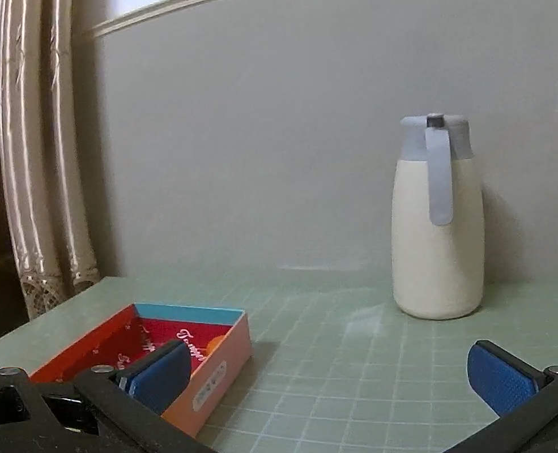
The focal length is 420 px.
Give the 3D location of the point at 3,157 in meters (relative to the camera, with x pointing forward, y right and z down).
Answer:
(0.795, -0.623, -0.156)

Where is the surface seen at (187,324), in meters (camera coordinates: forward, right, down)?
(0.517, -0.117, 0.121)

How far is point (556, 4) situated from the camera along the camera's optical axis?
0.504 metres

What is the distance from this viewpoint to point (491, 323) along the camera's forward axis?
49.1cm

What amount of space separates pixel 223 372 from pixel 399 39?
1.797 feet

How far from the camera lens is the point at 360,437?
13.02 inches

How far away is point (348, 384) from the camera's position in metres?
0.415

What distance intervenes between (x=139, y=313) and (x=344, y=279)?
0.352 meters

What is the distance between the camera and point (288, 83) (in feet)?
2.269

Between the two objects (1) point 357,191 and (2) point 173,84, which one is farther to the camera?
(2) point 173,84

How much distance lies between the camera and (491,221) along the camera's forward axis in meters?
0.615

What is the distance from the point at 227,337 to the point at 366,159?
38.1 centimetres

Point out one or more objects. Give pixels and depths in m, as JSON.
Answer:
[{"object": "green grid mat", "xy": [360, 360], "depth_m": 0.460}]

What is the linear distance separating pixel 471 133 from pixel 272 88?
339mm

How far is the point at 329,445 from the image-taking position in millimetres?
327

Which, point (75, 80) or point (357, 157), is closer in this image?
point (357, 157)

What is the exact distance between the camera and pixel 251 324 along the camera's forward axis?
0.591 meters

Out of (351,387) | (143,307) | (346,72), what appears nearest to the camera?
(351,387)
